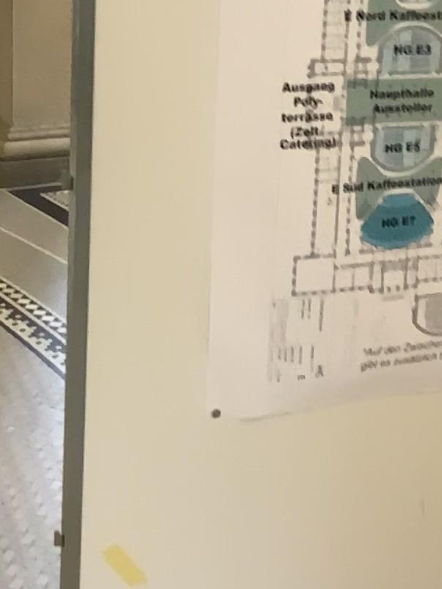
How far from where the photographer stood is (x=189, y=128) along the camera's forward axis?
69.8 inches

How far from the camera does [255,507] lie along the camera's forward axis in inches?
81.0

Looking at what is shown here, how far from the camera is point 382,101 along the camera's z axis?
1.87 m

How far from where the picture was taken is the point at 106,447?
6.25ft

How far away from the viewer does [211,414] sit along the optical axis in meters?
1.96

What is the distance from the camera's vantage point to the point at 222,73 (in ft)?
5.75

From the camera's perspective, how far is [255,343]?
193 centimetres

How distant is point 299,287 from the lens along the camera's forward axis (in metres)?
1.92

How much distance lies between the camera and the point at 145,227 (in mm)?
1796
